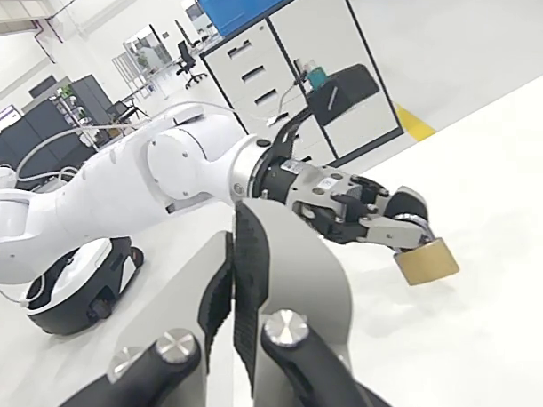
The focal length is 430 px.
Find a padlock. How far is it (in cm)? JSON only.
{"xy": [427, 261], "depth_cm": 41.7}
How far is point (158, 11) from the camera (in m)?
6.406
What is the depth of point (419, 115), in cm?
237.7
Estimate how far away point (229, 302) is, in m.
0.118
